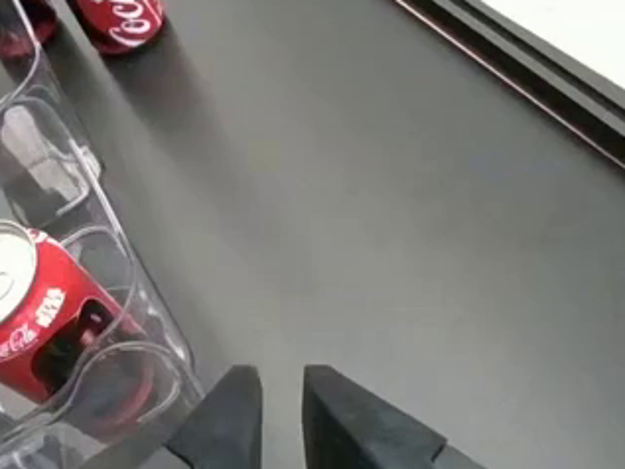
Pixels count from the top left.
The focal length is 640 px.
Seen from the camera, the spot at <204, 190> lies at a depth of 16.4 in.
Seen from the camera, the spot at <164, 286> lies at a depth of 15.0 in.
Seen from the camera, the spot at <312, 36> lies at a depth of 18.7 in.
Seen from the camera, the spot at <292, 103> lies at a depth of 17.4 in.
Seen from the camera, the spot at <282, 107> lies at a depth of 17.4 in.
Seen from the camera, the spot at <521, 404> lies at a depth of 12.4 in.
